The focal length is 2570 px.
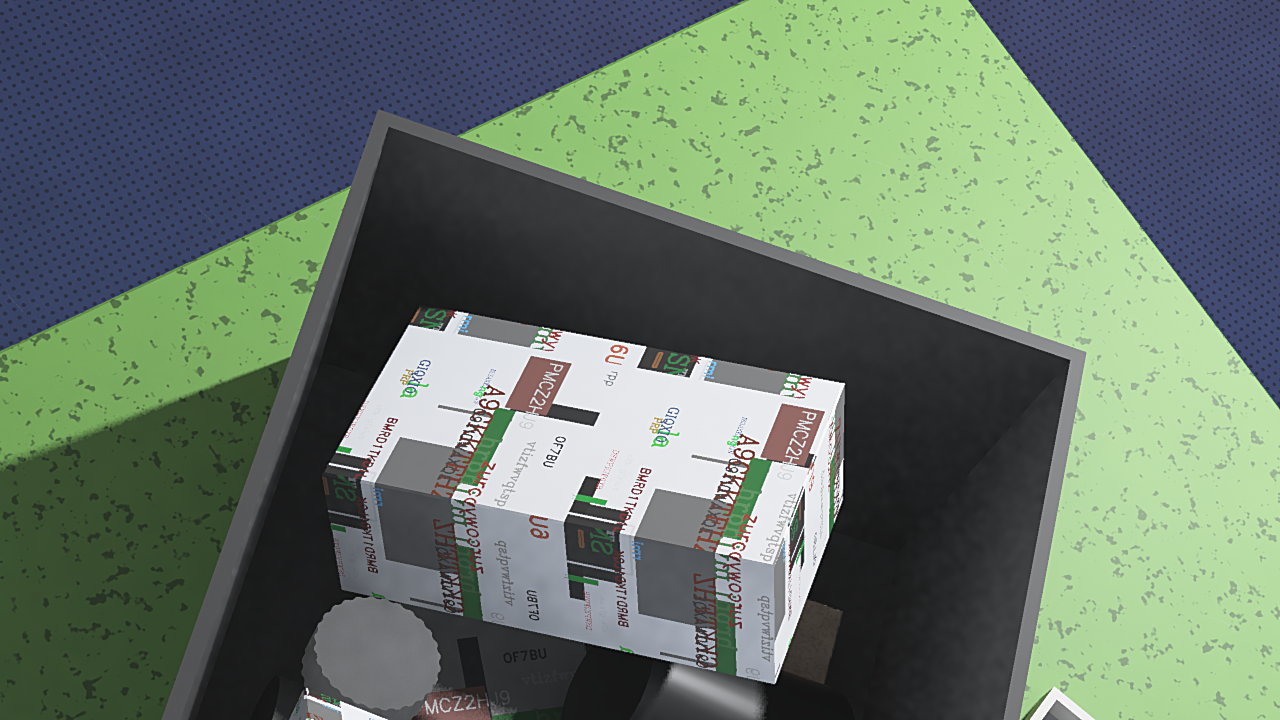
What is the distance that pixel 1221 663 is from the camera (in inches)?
48.98

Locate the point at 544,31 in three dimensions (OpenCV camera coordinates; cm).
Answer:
(-8.6, -29.4, 230.4)

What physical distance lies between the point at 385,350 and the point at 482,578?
0.22 metres

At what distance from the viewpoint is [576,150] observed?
4.208 ft

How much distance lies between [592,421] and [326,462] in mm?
229

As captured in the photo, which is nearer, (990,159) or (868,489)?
(868,489)

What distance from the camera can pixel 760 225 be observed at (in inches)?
50.76

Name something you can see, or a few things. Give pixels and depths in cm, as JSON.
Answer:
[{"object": "cap", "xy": [373, 658], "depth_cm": 99.2}]

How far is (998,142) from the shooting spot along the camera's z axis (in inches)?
52.96

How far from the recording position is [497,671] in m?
1.12

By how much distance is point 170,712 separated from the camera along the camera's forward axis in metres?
0.89

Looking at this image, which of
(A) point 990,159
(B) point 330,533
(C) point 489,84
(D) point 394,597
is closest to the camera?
(D) point 394,597

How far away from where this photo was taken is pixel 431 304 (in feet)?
3.69

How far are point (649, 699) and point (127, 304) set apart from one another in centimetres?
32.4

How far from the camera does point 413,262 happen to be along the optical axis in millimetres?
1096

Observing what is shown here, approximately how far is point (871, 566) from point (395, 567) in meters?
0.30

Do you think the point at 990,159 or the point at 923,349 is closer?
the point at 923,349

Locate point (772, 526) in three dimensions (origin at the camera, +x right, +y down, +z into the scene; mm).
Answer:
(48, 61, 941)
